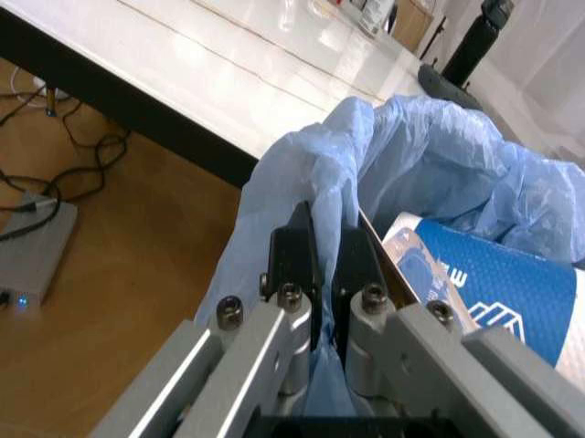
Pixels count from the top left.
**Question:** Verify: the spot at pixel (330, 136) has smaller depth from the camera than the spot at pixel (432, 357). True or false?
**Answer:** False.

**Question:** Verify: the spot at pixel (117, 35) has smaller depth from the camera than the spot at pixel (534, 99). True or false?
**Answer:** True.

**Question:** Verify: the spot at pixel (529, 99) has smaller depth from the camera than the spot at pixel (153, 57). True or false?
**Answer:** False.

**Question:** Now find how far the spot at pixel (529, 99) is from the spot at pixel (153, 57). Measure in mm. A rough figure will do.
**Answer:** 1674 mm.

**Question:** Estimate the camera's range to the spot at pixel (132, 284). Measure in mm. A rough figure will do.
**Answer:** 947 mm.

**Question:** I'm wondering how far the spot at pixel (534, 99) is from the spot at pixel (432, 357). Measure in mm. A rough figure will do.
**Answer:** 1726 mm.

